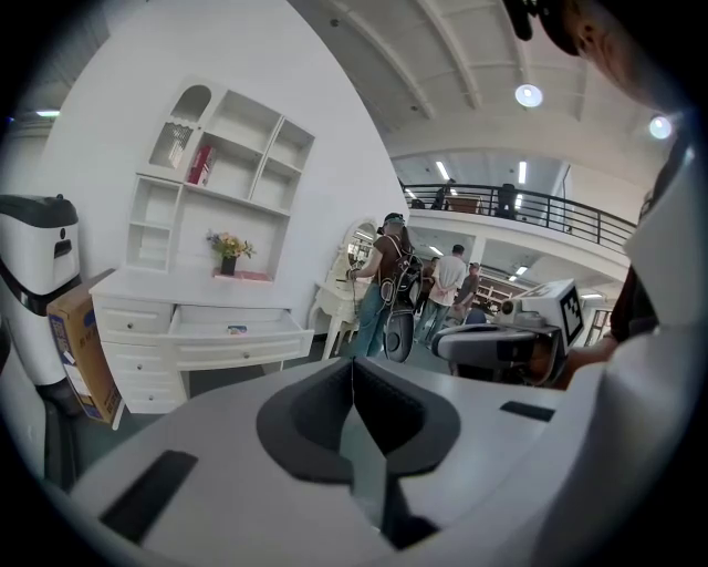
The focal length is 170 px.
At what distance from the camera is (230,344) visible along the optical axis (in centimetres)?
49.6

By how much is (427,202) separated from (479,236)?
77.98 inches

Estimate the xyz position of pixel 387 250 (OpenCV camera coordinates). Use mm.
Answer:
(277, -240, 1308)

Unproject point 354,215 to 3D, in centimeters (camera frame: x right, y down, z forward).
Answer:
(1.6, -72.5, 177.7)

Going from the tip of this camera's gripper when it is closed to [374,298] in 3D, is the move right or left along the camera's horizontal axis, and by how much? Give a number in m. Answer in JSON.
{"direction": "right", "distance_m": 0.170}

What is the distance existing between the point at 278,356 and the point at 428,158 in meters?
6.231

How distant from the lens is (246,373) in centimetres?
112.9

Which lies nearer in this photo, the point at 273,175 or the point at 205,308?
the point at 205,308

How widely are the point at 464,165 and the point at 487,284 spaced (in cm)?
378.5

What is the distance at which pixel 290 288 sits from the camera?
1502mm

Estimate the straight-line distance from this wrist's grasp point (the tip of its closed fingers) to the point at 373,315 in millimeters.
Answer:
1299

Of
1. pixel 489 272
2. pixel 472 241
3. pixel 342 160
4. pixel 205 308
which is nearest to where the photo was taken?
pixel 205 308

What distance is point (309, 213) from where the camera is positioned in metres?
1.407

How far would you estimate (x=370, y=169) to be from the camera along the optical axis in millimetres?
1719

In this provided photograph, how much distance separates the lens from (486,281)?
457.6 cm

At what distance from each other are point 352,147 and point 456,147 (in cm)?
413.3

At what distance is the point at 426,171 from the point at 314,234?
5274 mm

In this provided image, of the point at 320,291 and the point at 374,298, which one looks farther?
the point at 320,291

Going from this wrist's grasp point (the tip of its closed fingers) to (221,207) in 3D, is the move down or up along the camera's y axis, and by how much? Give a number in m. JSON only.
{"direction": "up", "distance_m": 0.564}

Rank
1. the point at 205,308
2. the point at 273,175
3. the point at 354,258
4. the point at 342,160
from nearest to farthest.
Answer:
the point at 205,308
the point at 273,175
the point at 342,160
the point at 354,258

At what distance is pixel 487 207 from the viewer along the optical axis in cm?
307.8

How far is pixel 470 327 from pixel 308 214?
1.506 metres

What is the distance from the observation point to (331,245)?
1.681m

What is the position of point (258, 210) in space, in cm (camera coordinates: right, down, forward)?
(-72.0, -53.0, 111.5)

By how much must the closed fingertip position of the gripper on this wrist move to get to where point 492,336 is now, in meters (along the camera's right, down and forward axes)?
(0.110, -0.007, 0.003)

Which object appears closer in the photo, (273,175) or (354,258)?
(273,175)

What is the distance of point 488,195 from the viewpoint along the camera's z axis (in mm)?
3040
